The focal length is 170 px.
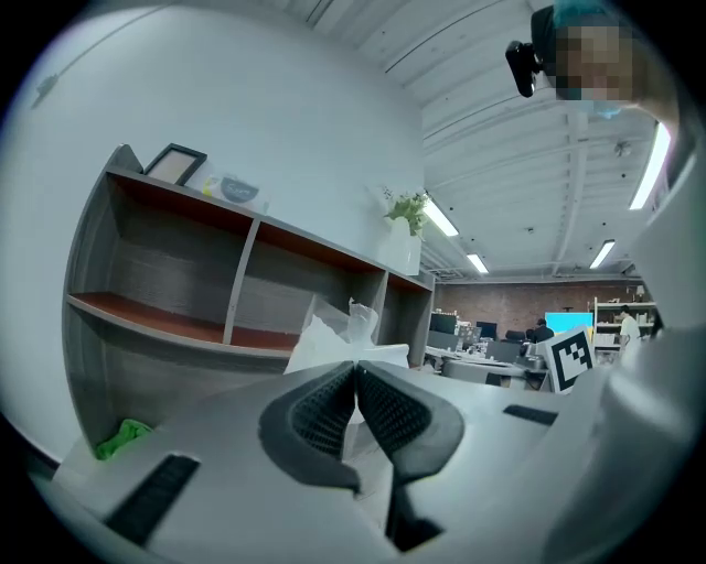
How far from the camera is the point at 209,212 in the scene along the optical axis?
0.718ft

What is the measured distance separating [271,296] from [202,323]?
0.162 m

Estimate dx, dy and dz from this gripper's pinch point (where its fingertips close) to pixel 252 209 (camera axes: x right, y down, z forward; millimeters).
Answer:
(-180, -177, 134)

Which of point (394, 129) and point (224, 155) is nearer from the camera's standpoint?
point (224, 155)

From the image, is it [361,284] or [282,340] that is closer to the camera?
[282,340]

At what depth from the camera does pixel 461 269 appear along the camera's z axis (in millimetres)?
4119

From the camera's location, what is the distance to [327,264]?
462 mm

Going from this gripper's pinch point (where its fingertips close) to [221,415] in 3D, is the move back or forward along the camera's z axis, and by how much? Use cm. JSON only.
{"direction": "back", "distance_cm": 7.0}

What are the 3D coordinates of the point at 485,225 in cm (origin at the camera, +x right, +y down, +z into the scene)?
(228.4, -99.1, 236.0)

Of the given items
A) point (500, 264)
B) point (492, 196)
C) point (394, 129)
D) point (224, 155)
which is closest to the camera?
point (224, 155)

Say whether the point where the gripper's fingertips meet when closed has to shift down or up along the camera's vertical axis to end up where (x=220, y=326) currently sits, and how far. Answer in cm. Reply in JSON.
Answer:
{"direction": "down", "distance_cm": 3.7}

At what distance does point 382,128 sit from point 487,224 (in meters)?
2.731

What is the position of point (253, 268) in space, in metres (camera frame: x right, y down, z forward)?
(-0.230, -0.032, 0.347)

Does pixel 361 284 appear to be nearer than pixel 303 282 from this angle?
No

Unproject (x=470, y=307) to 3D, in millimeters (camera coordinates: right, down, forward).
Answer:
(3535, 777, 4428)

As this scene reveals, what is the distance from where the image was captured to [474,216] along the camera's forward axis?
2258 mm

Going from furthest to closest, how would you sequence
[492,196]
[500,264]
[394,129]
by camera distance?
[500,264] > [492,196] > [394,129]

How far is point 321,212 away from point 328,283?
20.7cm

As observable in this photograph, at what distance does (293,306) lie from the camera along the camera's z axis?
405mm

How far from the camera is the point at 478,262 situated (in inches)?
126.78

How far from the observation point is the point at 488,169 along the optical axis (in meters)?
1.369

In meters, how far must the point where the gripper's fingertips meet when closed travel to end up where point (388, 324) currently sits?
0.520

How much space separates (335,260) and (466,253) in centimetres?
407.0

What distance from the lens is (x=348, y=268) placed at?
1.510 ft

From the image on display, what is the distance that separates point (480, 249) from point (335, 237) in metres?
4.007

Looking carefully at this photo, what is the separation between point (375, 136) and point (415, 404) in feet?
2.911

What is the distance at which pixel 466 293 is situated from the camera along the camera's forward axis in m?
4.636
